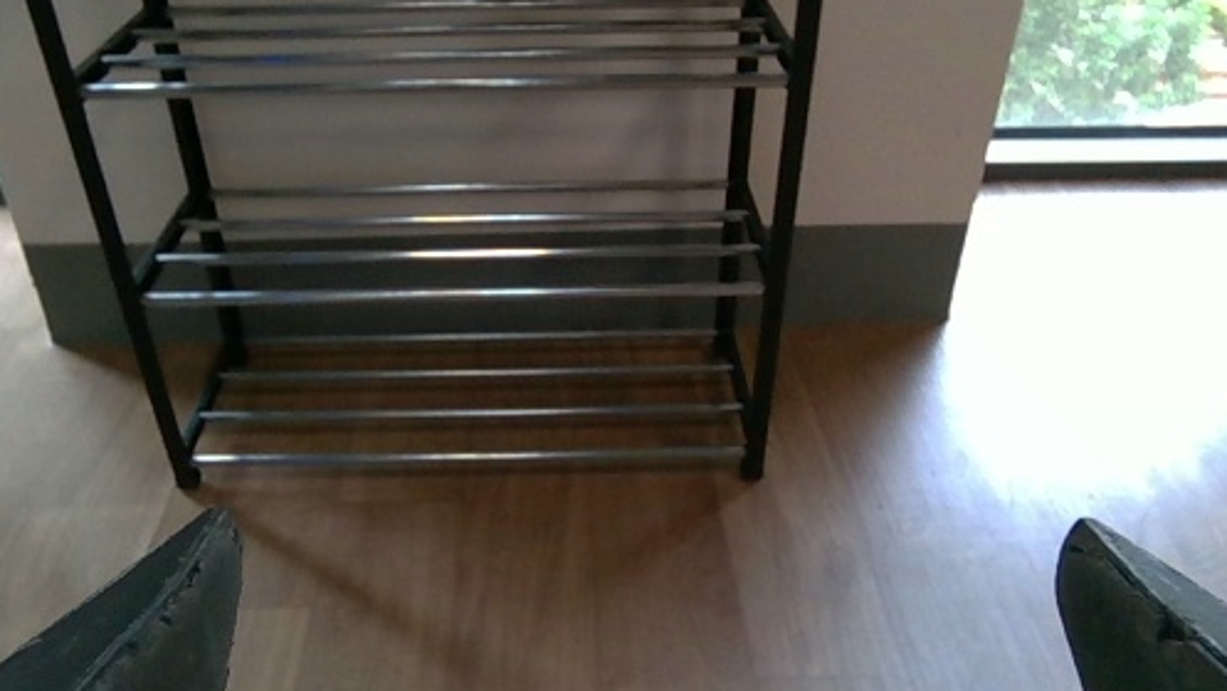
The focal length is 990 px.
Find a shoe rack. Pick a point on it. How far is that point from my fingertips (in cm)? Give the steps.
Where the fingertips would meet: pixel (648, 543), depth ≈ 10.0 cm
Shoe rack: pixel (507, 366), depth ≈ 98.9 cm
Ahead = object depth − fingertip depth = 98.9 − 10.0 = 88.9 cm
Right of the fingertips ≈ -7.2 cm
Down from the fingertips ≈ 2.2 cm
Distance = √(ahead² + right² + down²) = √(88.9² + (-7.2)² + 2.2²) = 89.2 cm
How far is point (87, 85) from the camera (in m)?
0.637
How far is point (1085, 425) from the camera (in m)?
0.912
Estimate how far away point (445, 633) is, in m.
0.728
